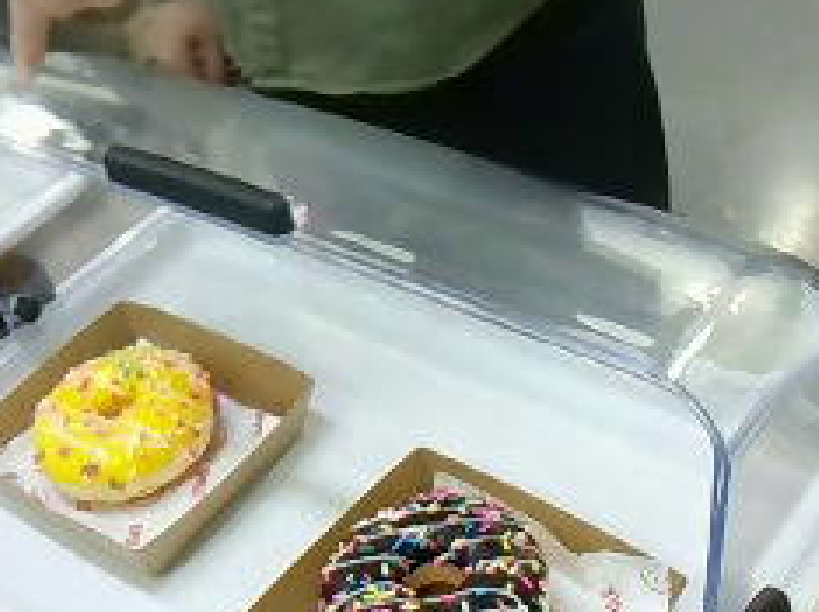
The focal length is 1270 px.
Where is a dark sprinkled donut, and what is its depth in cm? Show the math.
Location: (432, 592)
Edges: (323, 592), (544, 592)
Apparent size = 544 - 323 = 221 px
True size ≈ 8.9 cm
Distance from the camera = focal length · true size / apparent size = 1270 · 8.9 / 221 = 51.1 cm
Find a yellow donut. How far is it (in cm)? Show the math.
Location: (124, 424)
Edges: (40, 457), (211, 393)
Apparent size = √((211 - 40)² + (457 - 393)²) = 183 px
True size ≈ 9.0 cm
Distance from the camera = focal length · true size / apparent size = 1270 · 9.0 / 183 = 62.5 cm
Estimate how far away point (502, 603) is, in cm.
48.8
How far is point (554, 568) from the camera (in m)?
0.517
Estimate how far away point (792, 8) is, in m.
2.504
